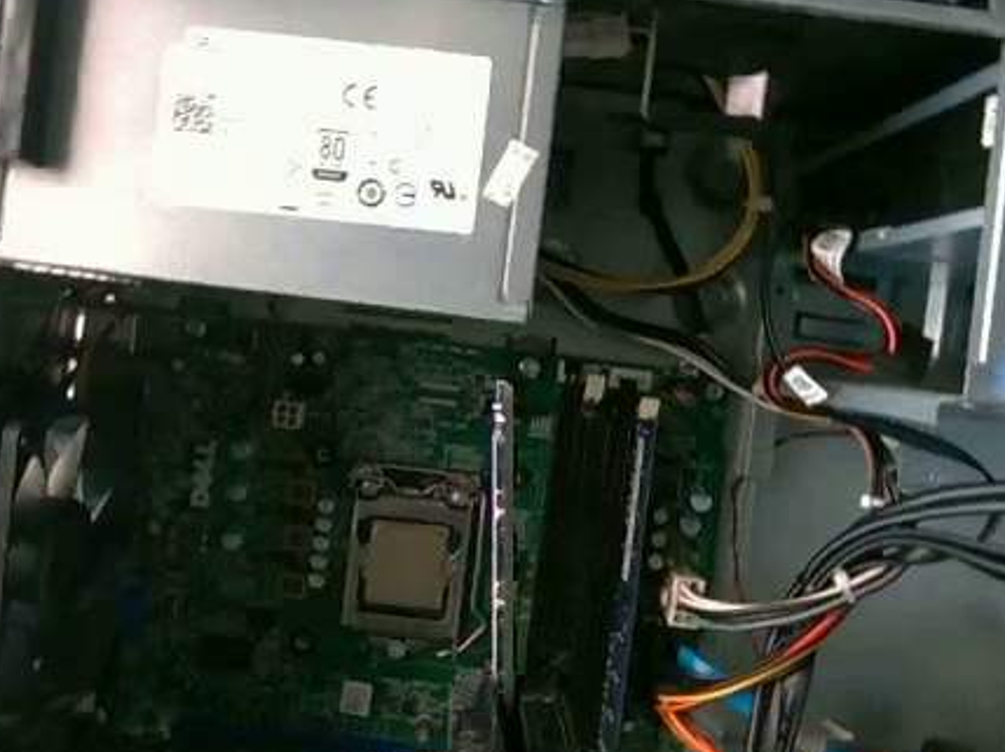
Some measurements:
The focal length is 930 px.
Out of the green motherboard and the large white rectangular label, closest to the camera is the large white rectangular label.
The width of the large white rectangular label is 4.2 cm.
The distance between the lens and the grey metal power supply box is 22.1 cm.
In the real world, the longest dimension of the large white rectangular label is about 7.8 cm.
